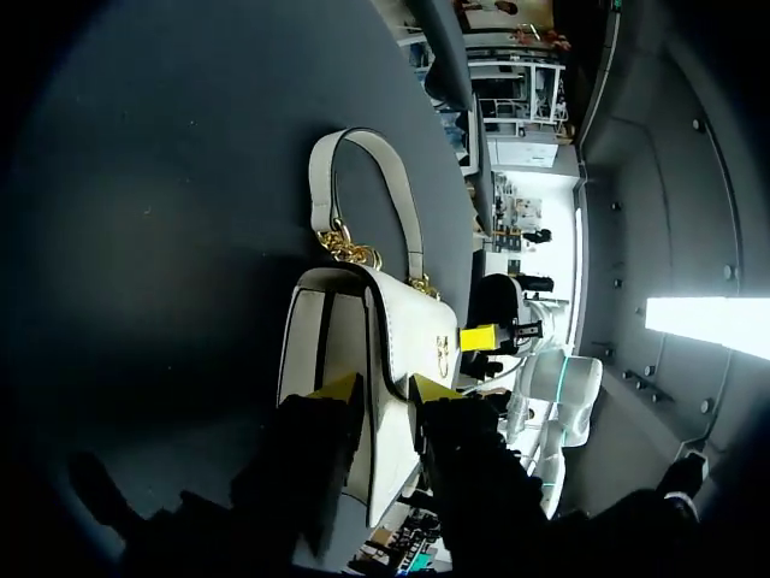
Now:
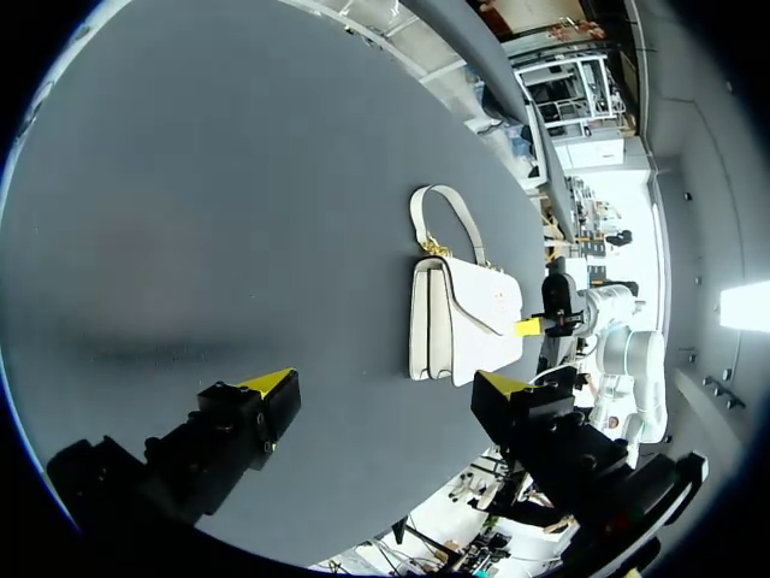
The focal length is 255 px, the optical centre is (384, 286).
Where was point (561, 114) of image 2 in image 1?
[497, 112]
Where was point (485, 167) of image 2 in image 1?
[432, 138]
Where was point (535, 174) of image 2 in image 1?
[465, 163]
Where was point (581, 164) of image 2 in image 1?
[508, 161]
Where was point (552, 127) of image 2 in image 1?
[486, 122]
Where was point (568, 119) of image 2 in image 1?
[504, 118]
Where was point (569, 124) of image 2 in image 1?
[504, 122]
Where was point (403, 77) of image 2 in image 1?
out of view
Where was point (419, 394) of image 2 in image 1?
hidden
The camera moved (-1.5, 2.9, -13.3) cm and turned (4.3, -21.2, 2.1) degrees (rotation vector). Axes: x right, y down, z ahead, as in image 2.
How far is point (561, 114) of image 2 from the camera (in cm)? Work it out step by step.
In image 1: (497, 112)
Lens distortion: too large to triangulate
Depth by eye ≈ 255.2 cm
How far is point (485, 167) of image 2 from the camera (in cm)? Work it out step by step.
In image 1: (432, 138)
Lens distortion: too large to triangulate
Depth by eye ≈ 43.4 cm
